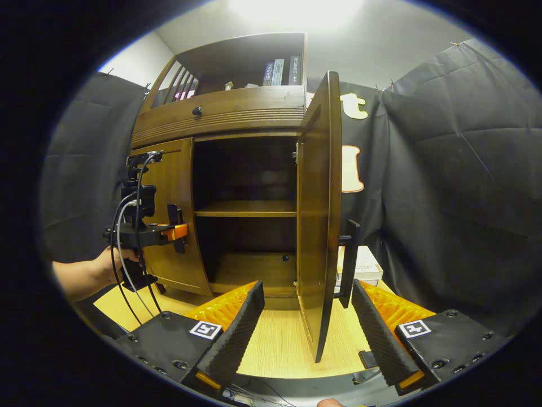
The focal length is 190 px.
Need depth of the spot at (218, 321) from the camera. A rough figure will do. 8 centimetres
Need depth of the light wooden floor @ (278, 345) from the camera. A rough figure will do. 35 centimetres
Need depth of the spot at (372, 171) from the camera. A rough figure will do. 97 centimetres
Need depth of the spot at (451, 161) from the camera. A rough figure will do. 45 centimetres
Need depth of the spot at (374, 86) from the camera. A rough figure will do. 103 centimetres
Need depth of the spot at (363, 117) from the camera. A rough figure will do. 99 centimetres
